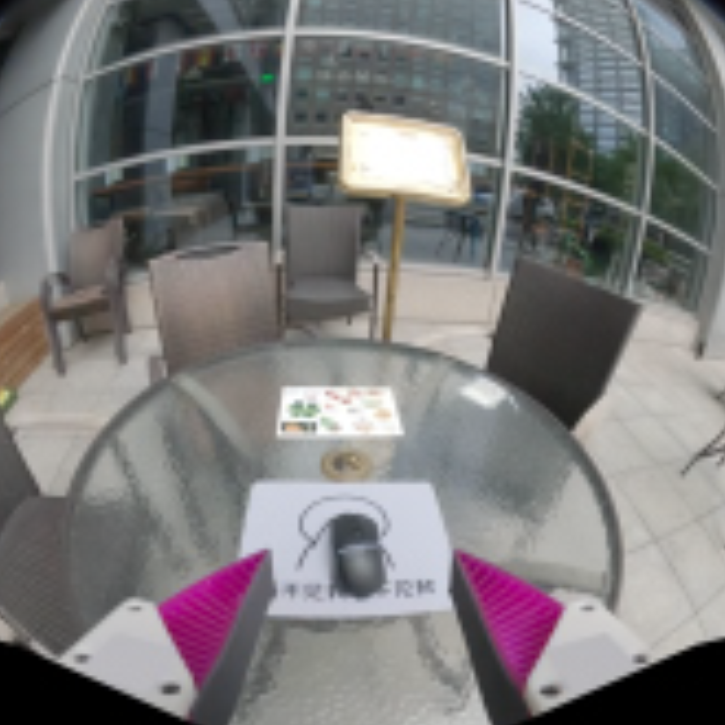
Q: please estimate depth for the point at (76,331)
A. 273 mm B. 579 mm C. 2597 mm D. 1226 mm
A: C
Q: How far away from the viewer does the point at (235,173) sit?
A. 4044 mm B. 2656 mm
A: B
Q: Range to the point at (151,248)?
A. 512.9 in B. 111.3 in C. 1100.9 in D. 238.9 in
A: B
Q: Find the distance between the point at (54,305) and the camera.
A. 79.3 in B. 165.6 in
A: A
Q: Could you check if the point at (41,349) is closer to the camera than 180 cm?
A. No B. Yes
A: A
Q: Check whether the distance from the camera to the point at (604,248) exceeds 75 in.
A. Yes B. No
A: A
